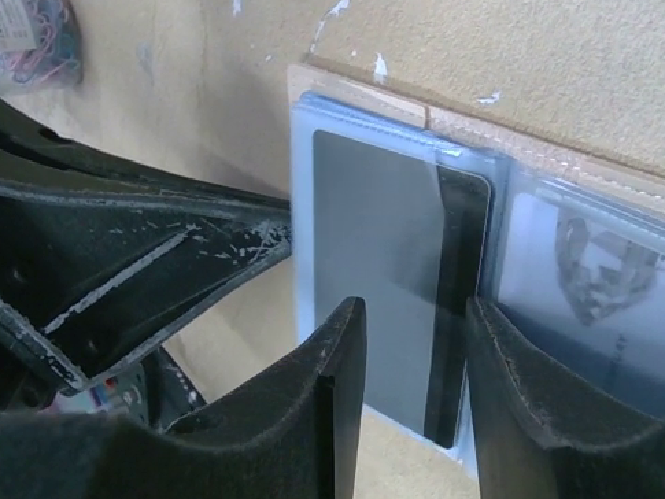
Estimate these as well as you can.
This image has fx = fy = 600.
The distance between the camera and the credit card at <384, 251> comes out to 16 cm.
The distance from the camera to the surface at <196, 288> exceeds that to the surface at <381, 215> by 3 cm.
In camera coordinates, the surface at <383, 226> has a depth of 16 cm.
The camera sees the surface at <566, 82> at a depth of 11 cm.
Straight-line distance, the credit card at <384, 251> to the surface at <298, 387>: 8 cm.
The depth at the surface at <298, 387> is 9 cm.
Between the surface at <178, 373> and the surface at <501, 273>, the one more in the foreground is the surface at <501, 273>.
